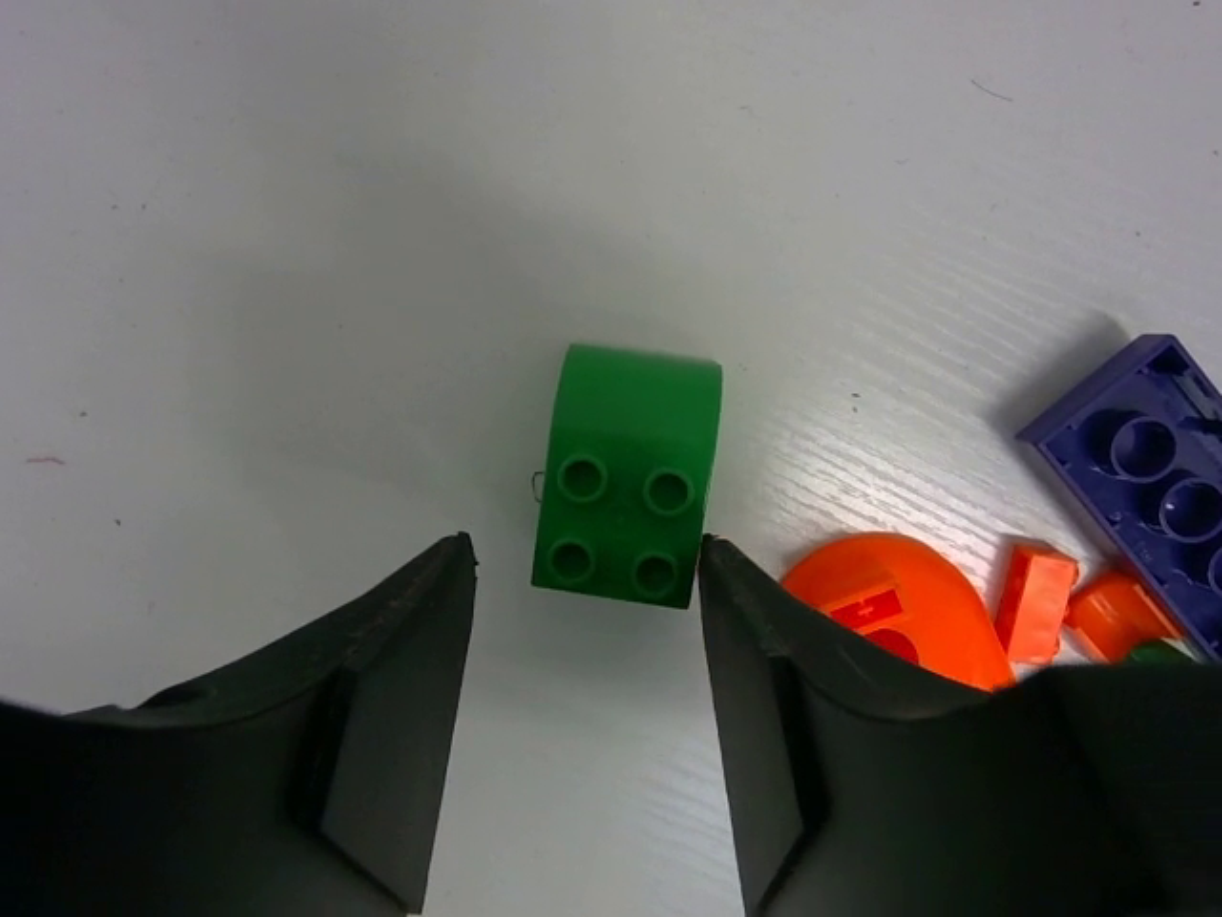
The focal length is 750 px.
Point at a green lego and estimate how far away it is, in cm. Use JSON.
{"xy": [627, 474], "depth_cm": 13.5}
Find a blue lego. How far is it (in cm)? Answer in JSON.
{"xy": [1146, 469], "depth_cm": 14.5}
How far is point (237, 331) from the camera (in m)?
0.160
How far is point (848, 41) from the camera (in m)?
0.145
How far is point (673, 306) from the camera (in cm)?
15.4
